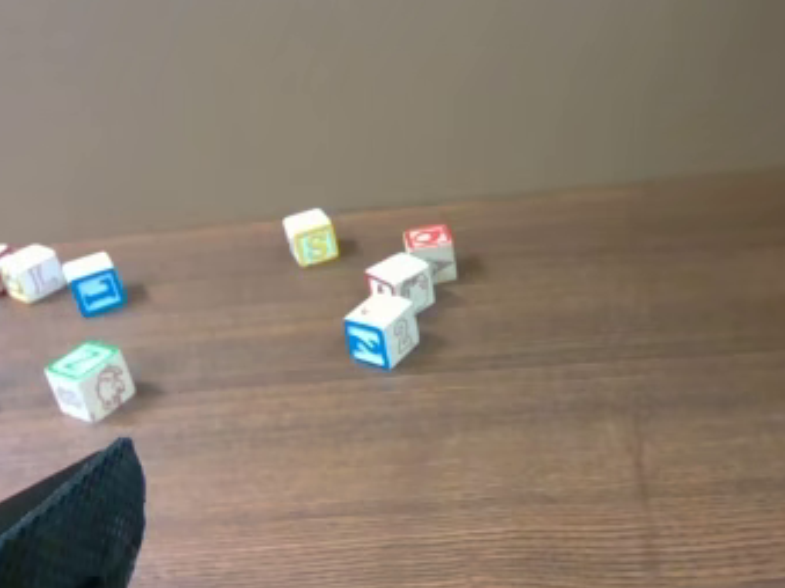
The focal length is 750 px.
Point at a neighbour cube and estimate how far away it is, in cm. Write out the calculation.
Location: (86, 376)
Edge pixels: (75, 350), (107, 414)
Size in the image = √((107 − 75)² + (414 − 350)²) = 72 px
Physical size ≈ 4.0 cm
Depth = focal length × physical size ÷ size in the image = 750 × 4.0 ÷ 72 = 41.7 cm
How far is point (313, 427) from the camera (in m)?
0.40
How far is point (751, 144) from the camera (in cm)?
64.0
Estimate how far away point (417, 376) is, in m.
0.43
